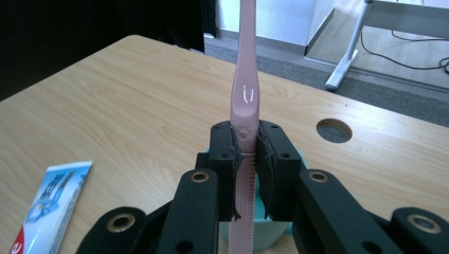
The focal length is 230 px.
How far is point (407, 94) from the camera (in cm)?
130.9
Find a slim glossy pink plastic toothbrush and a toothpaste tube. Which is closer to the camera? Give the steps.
Slim glossy pink plastic toothbrush: pixel (245, 98), depth ≈ 8.7 cm
Toothpaste tube: pixel (42, 230), depth ≈ 23.5 cm
Comparison: 8.7 < 23.5
Closer: slim glossy pink plastic toothbrush
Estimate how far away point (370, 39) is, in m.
1.724
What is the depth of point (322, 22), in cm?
176.4
